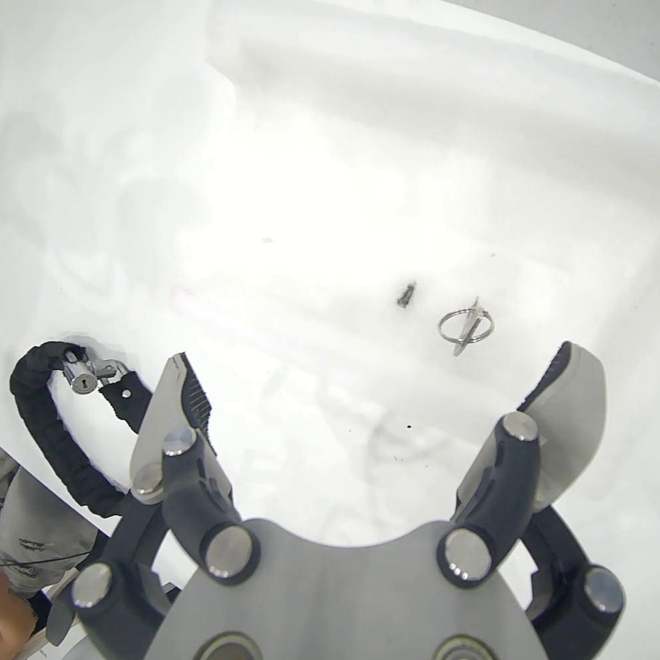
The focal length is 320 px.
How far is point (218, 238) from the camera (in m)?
0.217
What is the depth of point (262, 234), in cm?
19.4
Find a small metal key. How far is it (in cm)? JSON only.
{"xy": [465, 326], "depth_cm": 17.3}
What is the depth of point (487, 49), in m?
0.131
